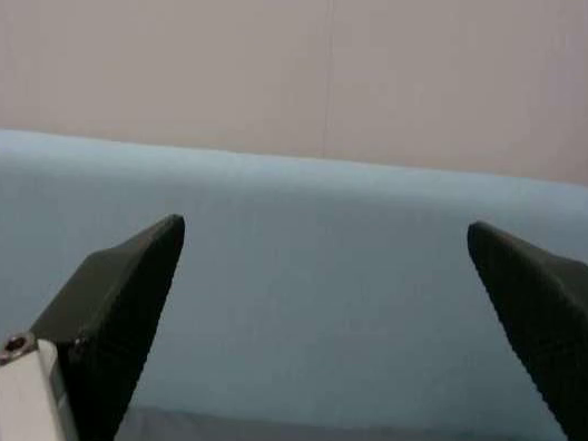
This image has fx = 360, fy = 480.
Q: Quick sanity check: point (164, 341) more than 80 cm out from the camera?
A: nope
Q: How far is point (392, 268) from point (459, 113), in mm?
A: I'd say 194 mm.
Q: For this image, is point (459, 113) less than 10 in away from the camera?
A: nope
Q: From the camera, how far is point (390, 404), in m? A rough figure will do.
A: 0.34 m.
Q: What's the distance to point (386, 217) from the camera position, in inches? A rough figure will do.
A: Somewhere near 12 in.
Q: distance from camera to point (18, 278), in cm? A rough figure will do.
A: Estimated at 33 cm.
